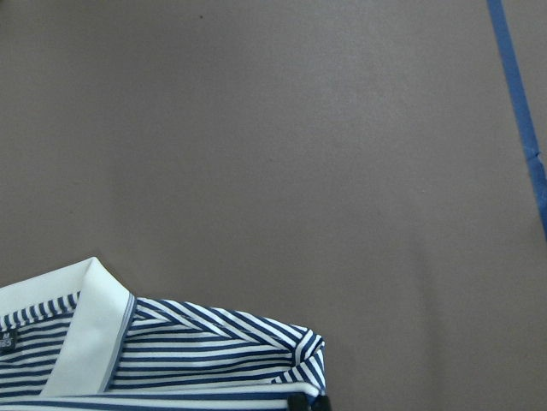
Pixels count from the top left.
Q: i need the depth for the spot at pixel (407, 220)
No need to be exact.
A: Depth: 0.27m.
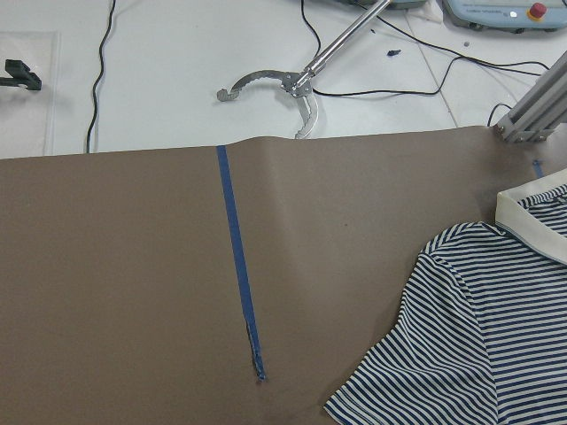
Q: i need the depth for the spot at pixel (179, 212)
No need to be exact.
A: Depth: 0.42m.
